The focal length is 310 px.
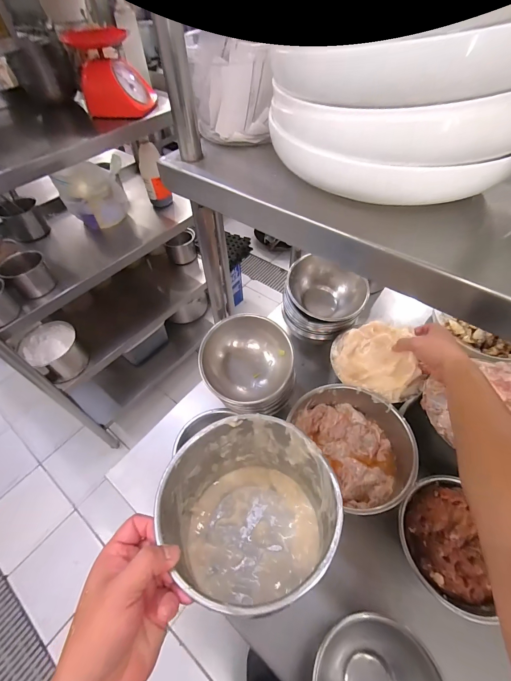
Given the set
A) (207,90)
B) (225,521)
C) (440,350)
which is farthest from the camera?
(440,350)

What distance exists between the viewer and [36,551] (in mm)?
1212

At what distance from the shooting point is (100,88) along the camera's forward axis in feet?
2.581

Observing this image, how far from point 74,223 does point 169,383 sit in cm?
84.4

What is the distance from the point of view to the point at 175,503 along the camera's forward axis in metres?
0.330

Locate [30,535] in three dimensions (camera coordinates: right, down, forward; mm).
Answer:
(-915, 792, 1240)

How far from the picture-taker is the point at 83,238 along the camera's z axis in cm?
107.1

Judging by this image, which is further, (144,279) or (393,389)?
(144,279)

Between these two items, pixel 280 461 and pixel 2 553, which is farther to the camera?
pixel 2 553

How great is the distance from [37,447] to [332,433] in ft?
4.837

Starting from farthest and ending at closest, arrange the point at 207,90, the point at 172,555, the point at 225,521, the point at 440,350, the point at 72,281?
the point at 72,281 → the point at 440,350 → the point at 225,521 → the point at 207,90 → the point at 172,555

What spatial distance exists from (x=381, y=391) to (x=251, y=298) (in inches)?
60.38

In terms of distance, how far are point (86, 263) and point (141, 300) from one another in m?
0.467

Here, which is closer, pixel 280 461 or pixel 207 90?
pixel 207 90

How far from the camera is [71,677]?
20.8cm

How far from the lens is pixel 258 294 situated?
2.061 meters

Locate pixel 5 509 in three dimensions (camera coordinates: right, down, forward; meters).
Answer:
(-1.047, 0.709, 1.279)

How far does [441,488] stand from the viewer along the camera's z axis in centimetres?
47.7

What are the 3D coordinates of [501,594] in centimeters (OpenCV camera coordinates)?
(20.2, 20.9, 25.1)

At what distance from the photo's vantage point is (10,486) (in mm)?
1323

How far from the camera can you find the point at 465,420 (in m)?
0.370

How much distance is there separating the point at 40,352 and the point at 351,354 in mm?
1071

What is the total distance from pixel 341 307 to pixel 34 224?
105.1 cm
